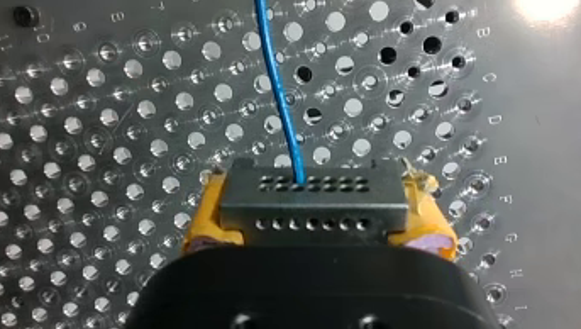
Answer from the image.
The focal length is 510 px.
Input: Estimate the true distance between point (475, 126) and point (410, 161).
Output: About 3.7 centimeters, straight-line.
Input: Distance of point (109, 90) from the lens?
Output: Looks like 25.9 centimeters.
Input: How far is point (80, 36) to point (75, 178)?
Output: 7.3 centimeters or so.
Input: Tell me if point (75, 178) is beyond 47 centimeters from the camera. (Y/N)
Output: N
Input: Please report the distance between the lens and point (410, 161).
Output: Estimated at 26.0 centimeters.
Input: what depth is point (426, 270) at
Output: It's 8.3 centimeters away.
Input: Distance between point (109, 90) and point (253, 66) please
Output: About 7.3 centimeters apart.
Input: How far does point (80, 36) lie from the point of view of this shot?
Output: I'd estimate 25.3 centimeters.
